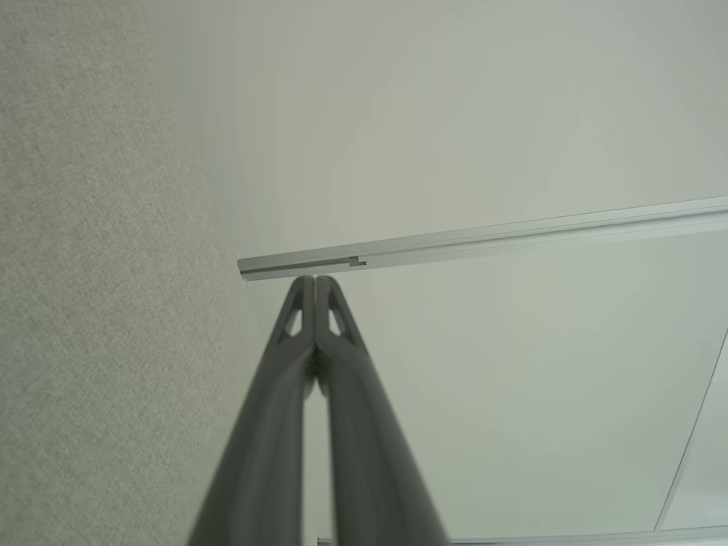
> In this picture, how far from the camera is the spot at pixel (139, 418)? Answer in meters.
Maybe 0.217 meters.
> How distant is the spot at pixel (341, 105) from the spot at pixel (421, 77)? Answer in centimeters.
Somewhere around 13.6 centimeters.
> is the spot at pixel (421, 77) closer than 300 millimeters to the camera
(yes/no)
No.
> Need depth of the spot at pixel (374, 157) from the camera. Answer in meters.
Its depth is about 0.672 meters.
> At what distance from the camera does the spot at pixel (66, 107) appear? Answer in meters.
I'd estimate 0.189 meters.
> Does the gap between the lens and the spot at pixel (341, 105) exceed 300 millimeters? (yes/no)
Yes.
